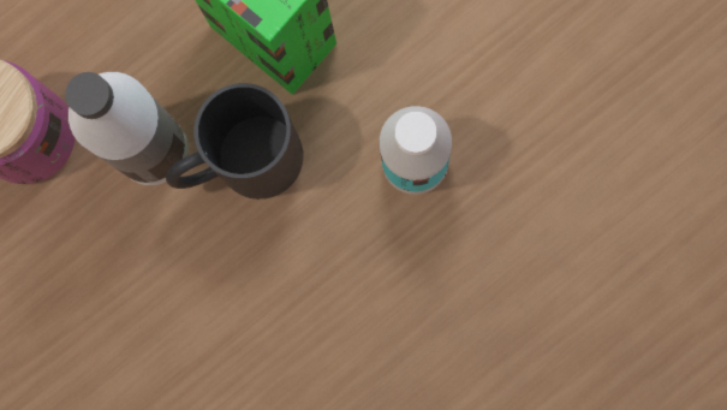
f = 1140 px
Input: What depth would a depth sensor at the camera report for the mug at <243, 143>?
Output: 0.955 m
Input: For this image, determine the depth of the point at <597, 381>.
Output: 0.919 m
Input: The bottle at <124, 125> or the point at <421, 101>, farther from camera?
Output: the point at <421, 101>
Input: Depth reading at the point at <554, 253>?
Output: 0.935 m
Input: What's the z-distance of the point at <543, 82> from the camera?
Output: 0.956 m
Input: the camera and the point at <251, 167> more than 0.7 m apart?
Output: yes
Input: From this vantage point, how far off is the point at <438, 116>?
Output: 0.867 m
